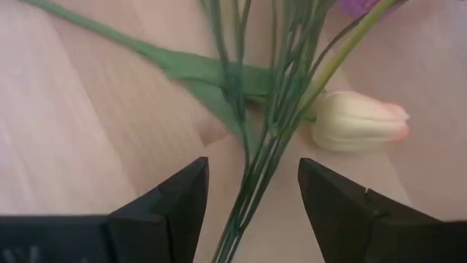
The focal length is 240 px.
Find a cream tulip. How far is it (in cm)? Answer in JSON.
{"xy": [359, 120], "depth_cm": 11.7}
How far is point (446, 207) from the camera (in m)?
0.14
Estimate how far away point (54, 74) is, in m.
0.13
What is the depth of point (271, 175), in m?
0.14
